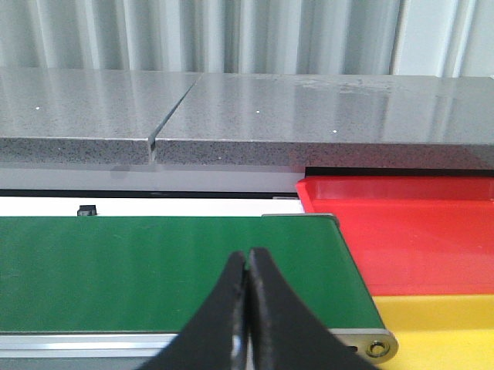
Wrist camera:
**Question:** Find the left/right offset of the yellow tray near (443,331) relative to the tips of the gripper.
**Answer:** Right: 167 mm.

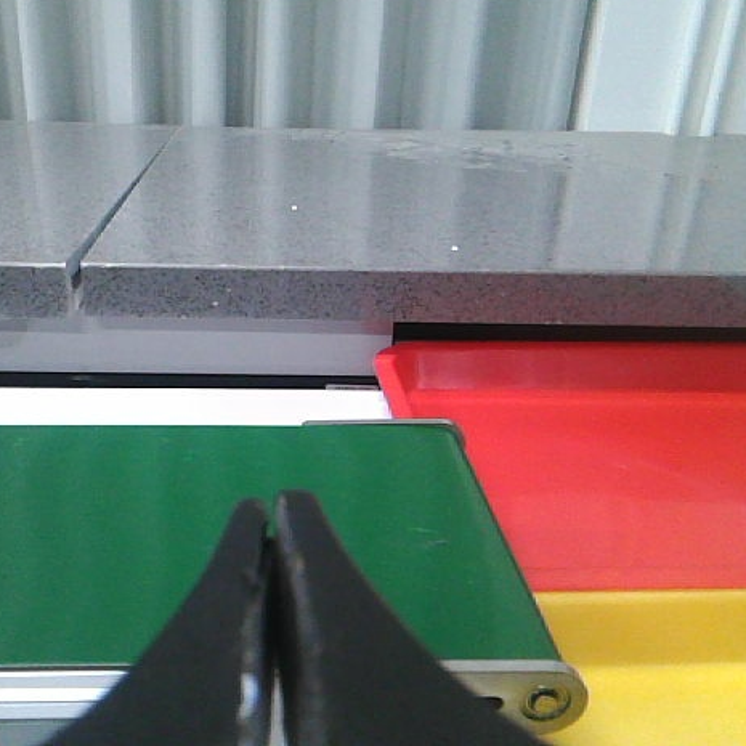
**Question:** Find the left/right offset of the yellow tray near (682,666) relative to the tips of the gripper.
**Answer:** Right: 168 mm.

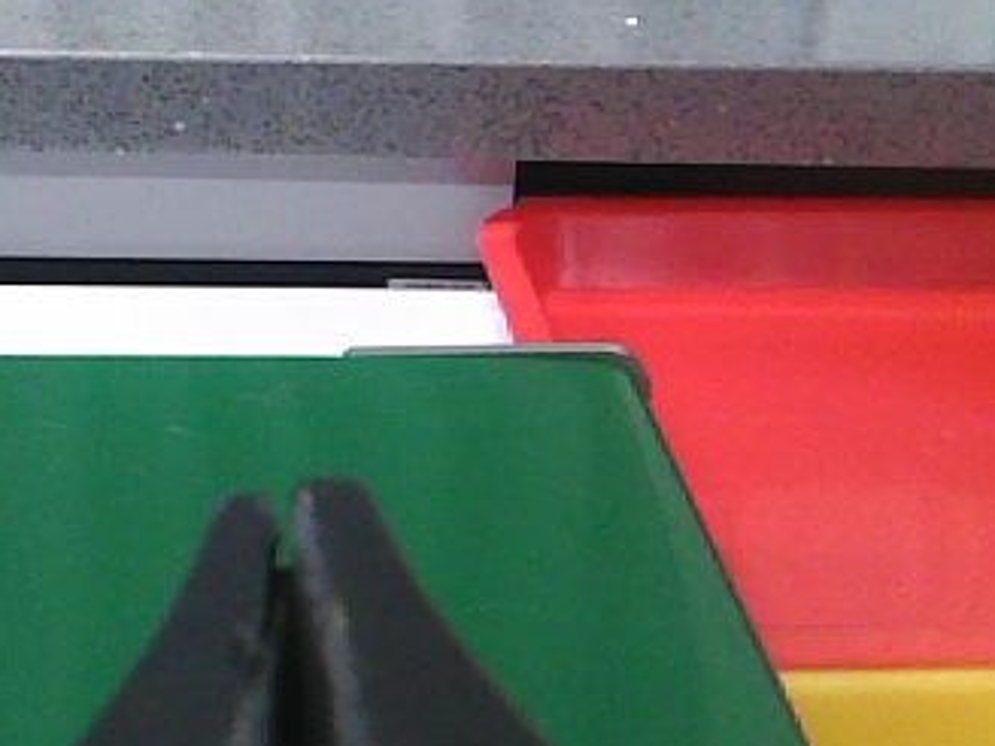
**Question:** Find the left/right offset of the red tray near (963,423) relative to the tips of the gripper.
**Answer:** Right: 217 mm.

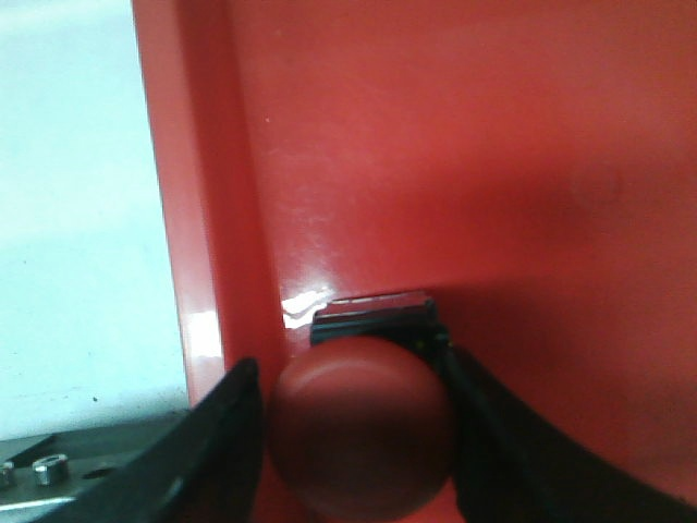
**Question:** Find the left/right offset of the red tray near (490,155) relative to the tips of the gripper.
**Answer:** Right: 44 mm.

